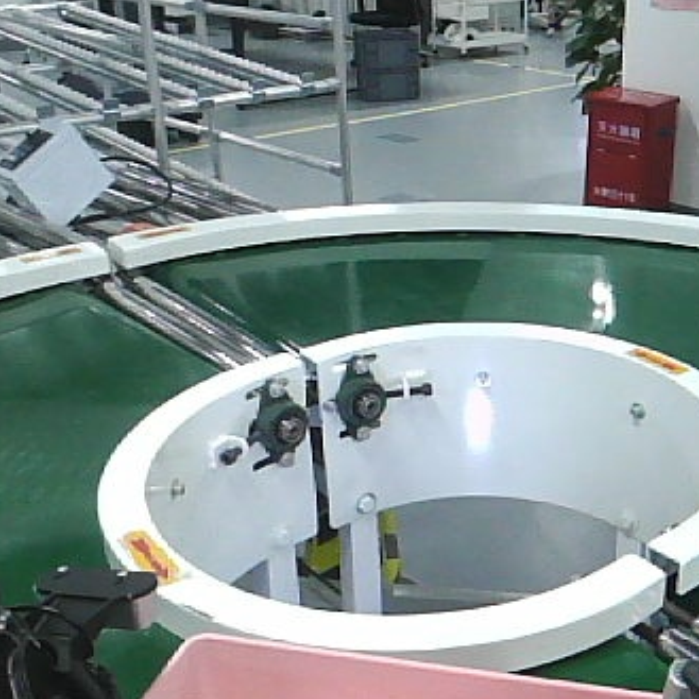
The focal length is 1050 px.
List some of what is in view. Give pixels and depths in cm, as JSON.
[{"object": "white inner conveyor ring", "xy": [430, 493], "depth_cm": 135.0}]
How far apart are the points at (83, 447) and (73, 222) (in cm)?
102.9
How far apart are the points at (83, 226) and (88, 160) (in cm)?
12.7
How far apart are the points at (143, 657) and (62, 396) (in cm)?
52.7
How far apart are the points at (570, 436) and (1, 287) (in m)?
0.830
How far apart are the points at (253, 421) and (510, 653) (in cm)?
50.2
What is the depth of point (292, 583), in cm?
126.8
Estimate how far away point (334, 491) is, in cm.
128.2
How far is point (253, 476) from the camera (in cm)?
117.4
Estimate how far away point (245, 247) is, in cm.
166.8
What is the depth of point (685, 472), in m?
1.157
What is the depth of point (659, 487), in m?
1.209
